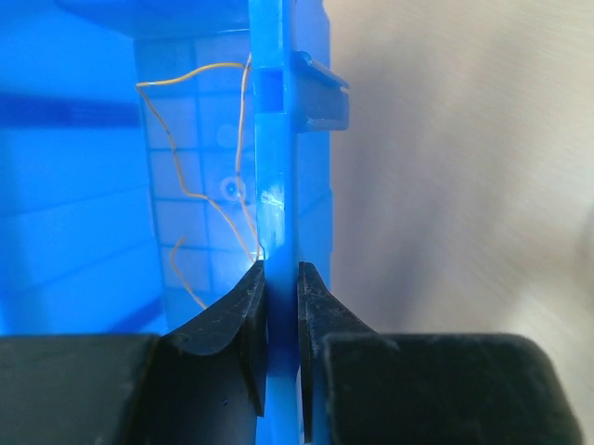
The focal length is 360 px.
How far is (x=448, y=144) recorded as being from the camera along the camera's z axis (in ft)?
0.614

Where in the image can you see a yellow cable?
[190,73]

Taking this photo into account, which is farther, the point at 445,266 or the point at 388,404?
the point at 445,266

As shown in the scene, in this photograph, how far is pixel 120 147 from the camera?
210 millimetres

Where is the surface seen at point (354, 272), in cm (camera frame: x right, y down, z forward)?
(3.7, 3.0, 24.7)

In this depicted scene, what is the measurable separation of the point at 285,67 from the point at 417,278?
14.9 centimetres

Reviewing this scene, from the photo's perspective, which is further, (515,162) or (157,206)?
(157,206)

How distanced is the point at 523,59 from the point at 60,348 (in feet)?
0.629

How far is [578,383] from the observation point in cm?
15.0

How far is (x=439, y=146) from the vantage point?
19.1 cm

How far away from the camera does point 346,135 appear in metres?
0.242

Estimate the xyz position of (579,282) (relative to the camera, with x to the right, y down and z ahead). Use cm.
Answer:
(11.4, 2.2, 14.7)

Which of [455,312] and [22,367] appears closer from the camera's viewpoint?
[22,367]

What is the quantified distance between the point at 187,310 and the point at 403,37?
0.215 metres

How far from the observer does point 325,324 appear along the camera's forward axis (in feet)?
0.267

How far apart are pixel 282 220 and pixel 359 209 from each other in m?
0.137

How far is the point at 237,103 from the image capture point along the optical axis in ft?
0.658

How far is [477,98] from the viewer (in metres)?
0.174
